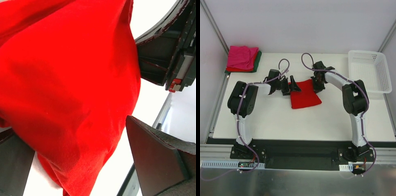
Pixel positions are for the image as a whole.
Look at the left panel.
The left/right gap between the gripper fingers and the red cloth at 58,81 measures 19 mm to the left.
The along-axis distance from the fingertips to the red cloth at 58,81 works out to 9 mm.
